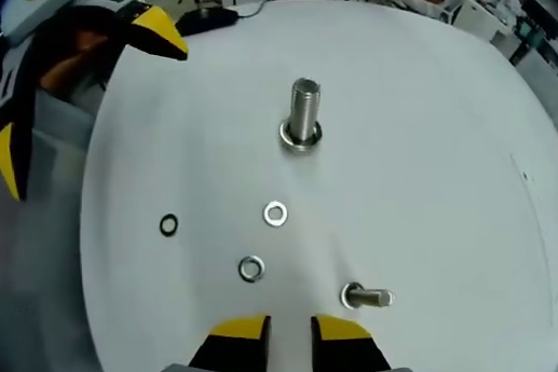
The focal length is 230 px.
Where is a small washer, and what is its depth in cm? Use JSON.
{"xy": [275, 222], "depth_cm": 17.2}
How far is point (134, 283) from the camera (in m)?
0.157
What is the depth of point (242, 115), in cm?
20.3
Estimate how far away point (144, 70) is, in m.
0.239
